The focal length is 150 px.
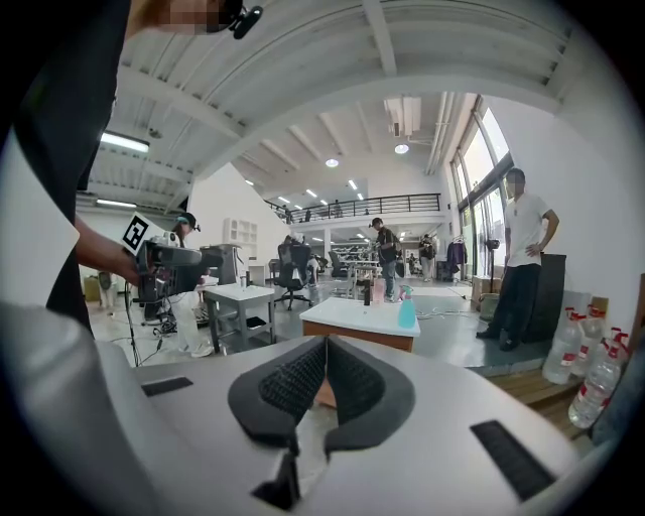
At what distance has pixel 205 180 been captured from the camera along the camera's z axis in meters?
2.772

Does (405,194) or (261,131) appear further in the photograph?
(405,194)

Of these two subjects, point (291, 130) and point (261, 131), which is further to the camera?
point (291, 130)

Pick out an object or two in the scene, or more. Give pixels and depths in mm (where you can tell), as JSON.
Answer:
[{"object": "spray bottle", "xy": [406, 306], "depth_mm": 652}, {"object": "person", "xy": [522, 257]}]

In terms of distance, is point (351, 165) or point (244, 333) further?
point (351, 165)

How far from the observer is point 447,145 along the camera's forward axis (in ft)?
12.211

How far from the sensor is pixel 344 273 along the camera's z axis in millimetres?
3568

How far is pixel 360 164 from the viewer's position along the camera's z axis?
7.111m

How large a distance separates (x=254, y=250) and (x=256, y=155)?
5489mm

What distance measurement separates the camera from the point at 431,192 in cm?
587.6

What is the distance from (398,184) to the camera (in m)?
6.504

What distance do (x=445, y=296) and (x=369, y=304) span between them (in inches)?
116.95

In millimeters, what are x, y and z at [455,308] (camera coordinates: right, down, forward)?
(2215, 849, 2058)

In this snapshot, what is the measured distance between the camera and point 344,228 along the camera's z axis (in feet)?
24.512

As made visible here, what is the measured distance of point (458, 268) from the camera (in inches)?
170.95

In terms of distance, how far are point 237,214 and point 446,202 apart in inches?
300.44

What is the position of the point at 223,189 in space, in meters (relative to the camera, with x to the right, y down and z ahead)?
(-2.813, -1.919, 3.572)

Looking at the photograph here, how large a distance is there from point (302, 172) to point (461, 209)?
803.8 cm
